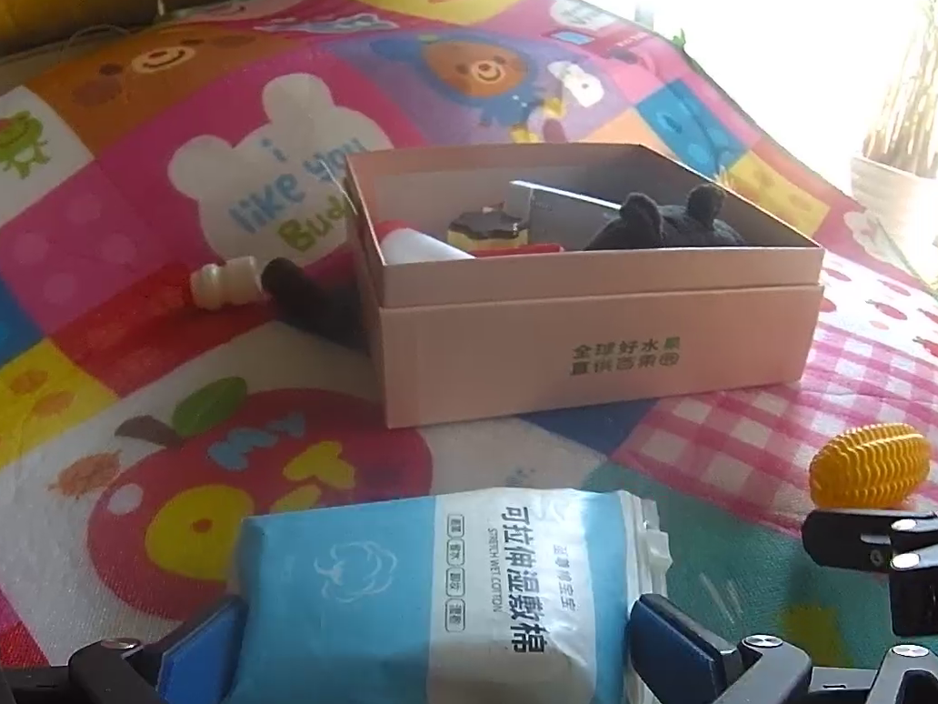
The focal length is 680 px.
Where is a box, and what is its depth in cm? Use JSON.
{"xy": [468, 339], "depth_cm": 24.8}
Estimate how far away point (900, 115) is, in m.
1.275
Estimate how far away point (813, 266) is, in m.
0.259
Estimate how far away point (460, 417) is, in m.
0.268
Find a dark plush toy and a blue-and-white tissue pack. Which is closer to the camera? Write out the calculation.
Dark plush toy: pixel (644, 225), depth ~ 25.6 cm
Blue-and-white tissue pack: pixel (447, 635), depth ~ 12.1 cm
Depths: 12.1 < 25.6
Answer: blue-and-white tissue pack
